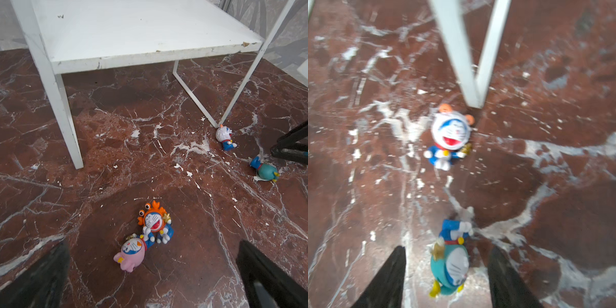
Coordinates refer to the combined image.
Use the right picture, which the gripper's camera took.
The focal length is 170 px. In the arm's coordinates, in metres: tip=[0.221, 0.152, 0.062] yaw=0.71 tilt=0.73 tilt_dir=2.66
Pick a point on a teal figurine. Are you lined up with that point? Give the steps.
Teal figurine: pixel (449, 266)
Spot straight below the gripper: (460, 235)
Gap right in the image ≈ -0.004 m
Gap up in the image ≈ -0.016 m
Image right, in the arm's axes = (cos(yaw), sin(yaw)) = (cos(0.71), sin(0.71)) = (0.758, 0.652)
Image up, in the arm's axes = (-sin(yaw), cos(yaw)) = (-0.652, 0.758)
Move = gap right × image right + gap up × image up = -0.004 × (0.758, 0.652) + (-0.016) × (-0.652, 0.758) = (0.007, -0.015) m
New position = tip + move = (0.221, 0.152) + (0.007, -0.015) = (0.228, 0.137) m
Length of the move = √(0.007² + (-0.015)²) = 0.017 m
Lined up (within 0.02 m)? 0.017 < 0.02, so yes
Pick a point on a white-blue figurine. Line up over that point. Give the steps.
White-blue figurine: pixel (451, 133)
Spot straight below the gripper: (460, 235)
Gap right in the image ≈ -0.002 m
Gap up in the image ≈ 0.071 m
Image right, in the arm's axes = (cos(yaw), sin(yaw)) = (cos(0.71), sin(0.71)) = (0.758, 0.652)
Image up, in the arm's axes = (-sin(yaw), cos(yaw)) = (-0.652, 0.758)
Move = gap right × image right + gap up × image up = -0.002 × (0.758, 0.652) + 0.071 × (-0.652, 0.758) = (-0.048, 0.053) m
New position = tip + move = (0.221, 0.152) + (-0.048, 0.053) = (0.173, 0.205) m
Length of the move = √((-0.048)² + 0.053²) = 0.072 m
Lined up to begin with (within 0.02 m)? 0.072 ≥ 0.02, so no
